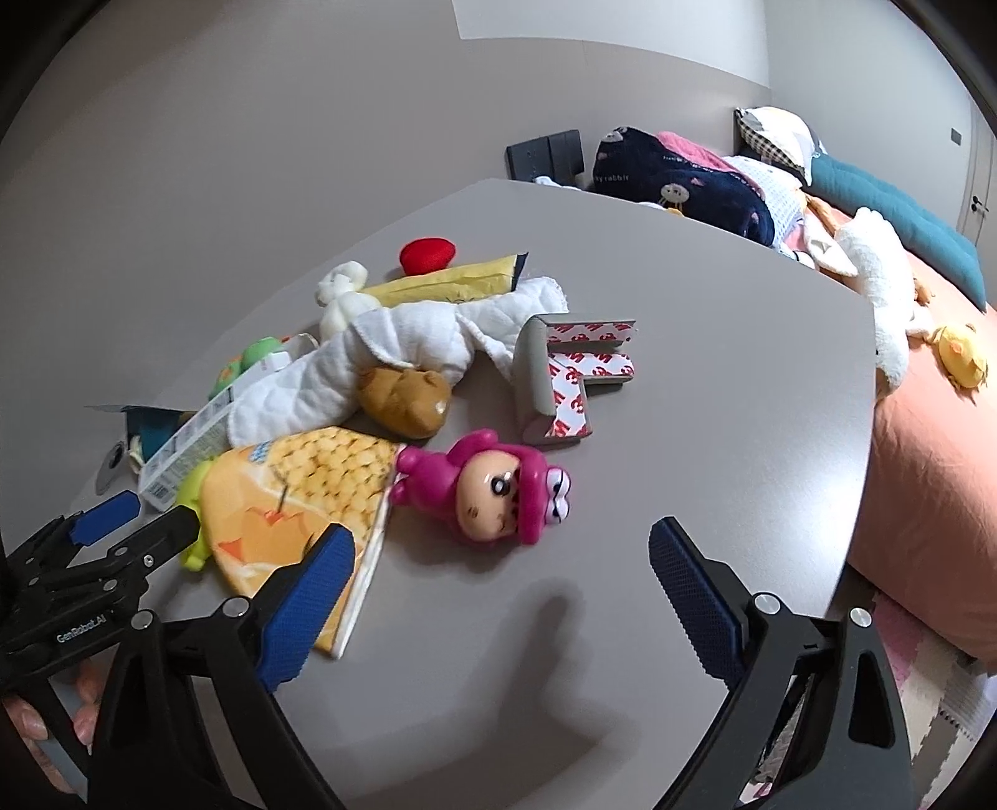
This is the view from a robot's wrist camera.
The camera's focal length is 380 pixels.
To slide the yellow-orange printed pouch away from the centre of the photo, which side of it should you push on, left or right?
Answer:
Right
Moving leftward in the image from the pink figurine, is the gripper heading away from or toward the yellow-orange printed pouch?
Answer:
Toward
